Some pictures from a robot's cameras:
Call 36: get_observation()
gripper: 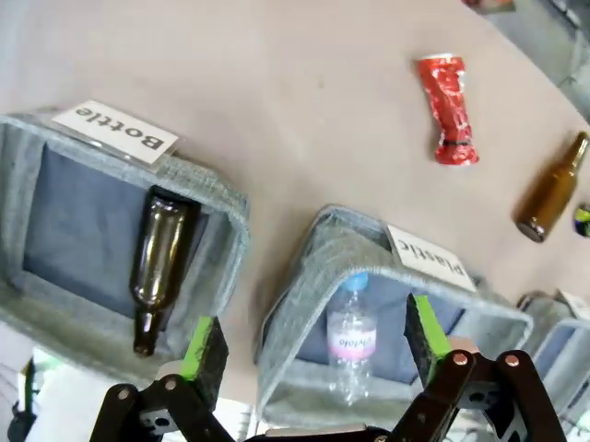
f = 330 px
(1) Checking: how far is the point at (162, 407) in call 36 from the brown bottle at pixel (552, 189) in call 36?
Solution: ~48.7 cm
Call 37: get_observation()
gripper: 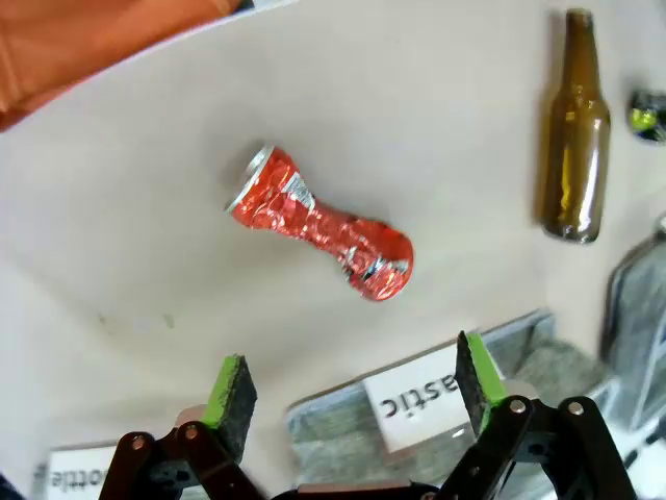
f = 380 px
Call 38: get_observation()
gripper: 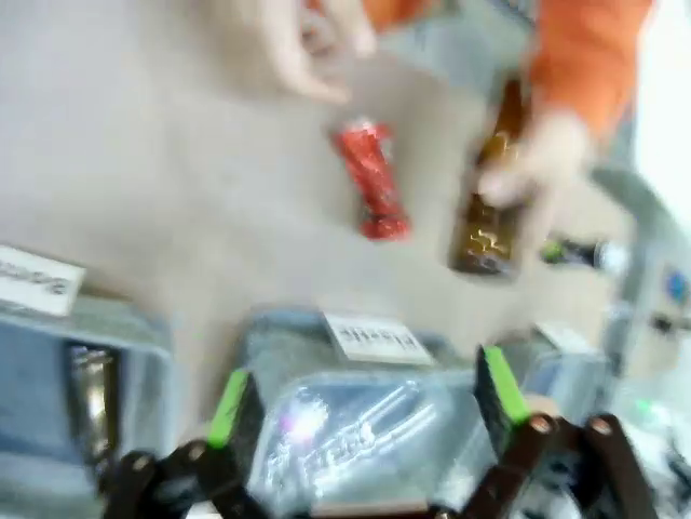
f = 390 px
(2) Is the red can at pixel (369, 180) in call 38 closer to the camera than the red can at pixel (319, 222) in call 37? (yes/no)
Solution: no
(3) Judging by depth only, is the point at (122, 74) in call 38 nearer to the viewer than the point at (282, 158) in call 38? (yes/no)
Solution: yes
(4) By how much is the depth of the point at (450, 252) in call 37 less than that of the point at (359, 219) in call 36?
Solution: 6.6 cm
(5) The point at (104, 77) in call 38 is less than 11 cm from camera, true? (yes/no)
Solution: no
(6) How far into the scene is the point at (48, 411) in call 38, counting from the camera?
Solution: ~28.7 cm
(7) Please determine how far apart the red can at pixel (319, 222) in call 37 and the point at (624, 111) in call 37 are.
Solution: ~33.4 cm
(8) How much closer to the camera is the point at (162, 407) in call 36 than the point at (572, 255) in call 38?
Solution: 43.1 cm
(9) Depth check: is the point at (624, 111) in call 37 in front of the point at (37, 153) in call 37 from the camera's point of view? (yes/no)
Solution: no
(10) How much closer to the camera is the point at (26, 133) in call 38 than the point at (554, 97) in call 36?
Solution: 11.9 cm
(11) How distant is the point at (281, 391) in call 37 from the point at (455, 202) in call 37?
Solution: ~21.1 cm
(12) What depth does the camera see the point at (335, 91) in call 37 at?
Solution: ~23.9 cm
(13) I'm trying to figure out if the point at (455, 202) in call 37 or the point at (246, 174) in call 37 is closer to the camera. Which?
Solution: the point at (246, 174) in call 37
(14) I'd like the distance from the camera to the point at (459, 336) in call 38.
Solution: ~52.1 cm
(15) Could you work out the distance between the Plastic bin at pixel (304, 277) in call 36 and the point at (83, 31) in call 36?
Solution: ~34.9 cm
